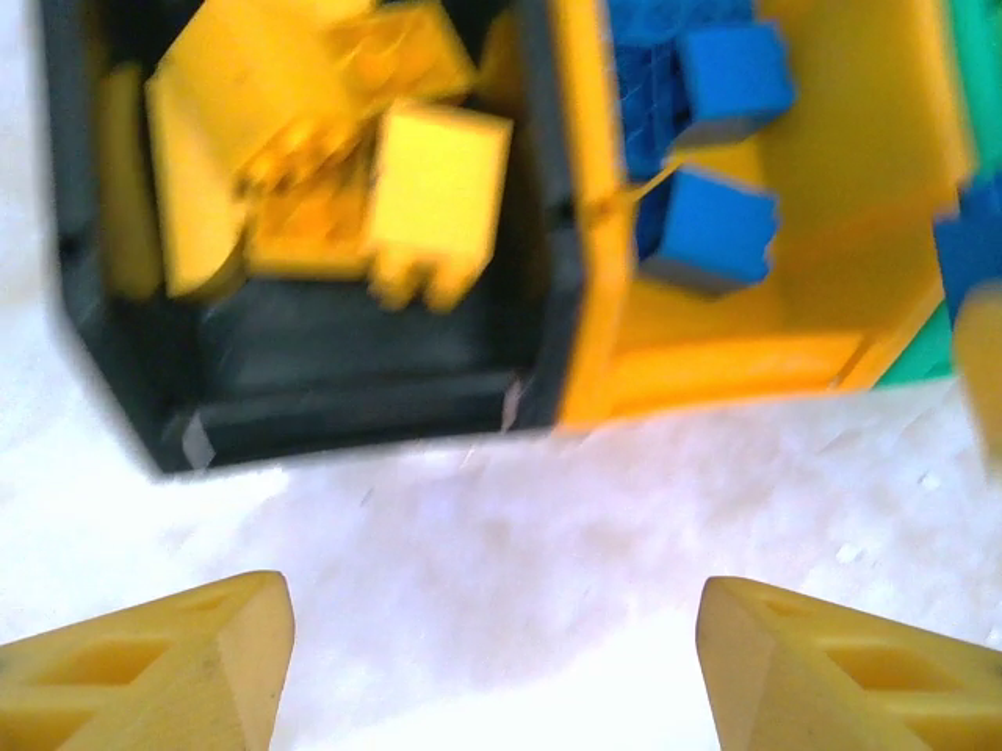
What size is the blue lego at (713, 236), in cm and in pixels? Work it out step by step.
Actual size ≈ 3.8 cm
Endpoints: (697, 289), (730, 185)
Size in the image = √((730 - 697)² + (289 - 185)²) = 109 px
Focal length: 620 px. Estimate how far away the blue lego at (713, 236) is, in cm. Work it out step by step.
Depth = focal length × actual size / size in the image = 620 × 3.8 / 109 = 21.6 cm
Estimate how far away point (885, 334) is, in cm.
20.1
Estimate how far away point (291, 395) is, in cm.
17.1
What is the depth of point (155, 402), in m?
0.16
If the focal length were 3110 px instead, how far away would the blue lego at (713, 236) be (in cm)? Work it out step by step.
Depth = focal length × actual size / size in the image = 3110 × 3.8 / 109 = 108.4 cm
